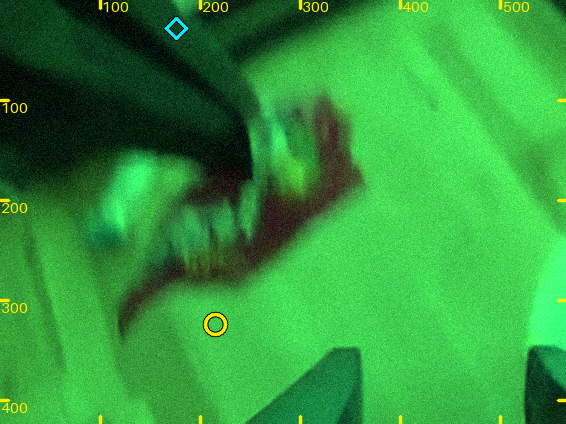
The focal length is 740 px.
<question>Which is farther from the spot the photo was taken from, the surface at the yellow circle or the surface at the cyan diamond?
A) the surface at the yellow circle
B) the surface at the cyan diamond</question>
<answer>A) the surface at the yellow circle</answer>
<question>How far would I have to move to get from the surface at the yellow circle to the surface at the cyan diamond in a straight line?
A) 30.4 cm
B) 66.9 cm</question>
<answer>A) 30.4 cm</answer>
